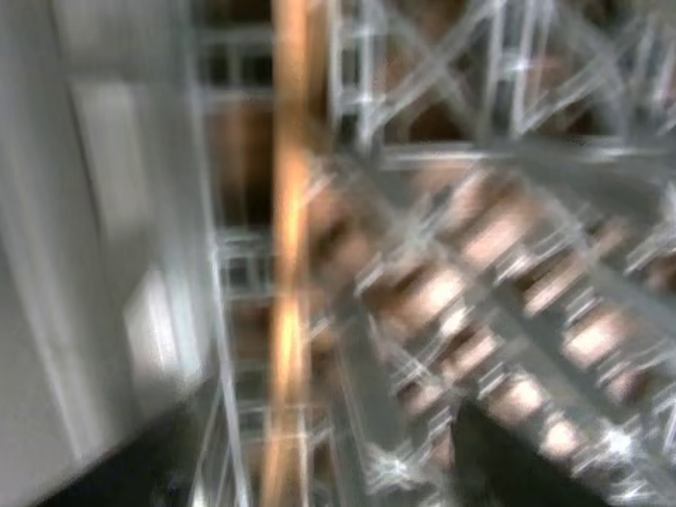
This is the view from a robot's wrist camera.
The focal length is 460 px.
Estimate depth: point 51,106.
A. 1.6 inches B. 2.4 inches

B. 2.4 inches

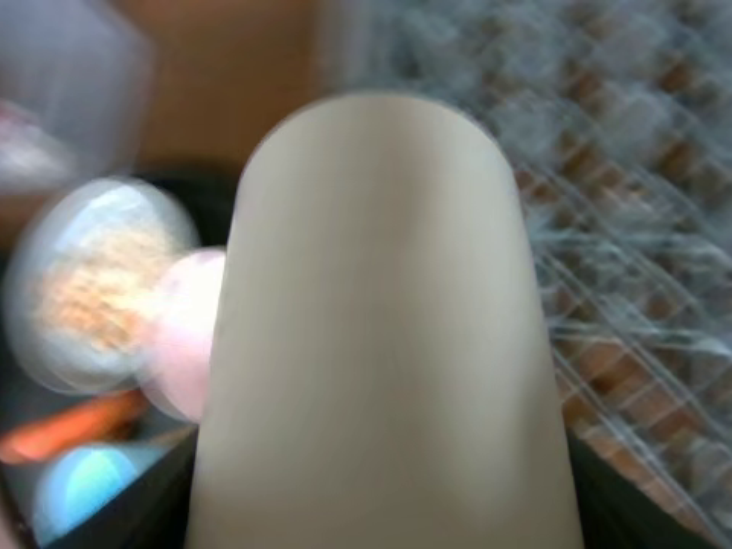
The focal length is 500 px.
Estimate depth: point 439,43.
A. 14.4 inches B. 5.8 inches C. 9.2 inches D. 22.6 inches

A. 14.4 inches

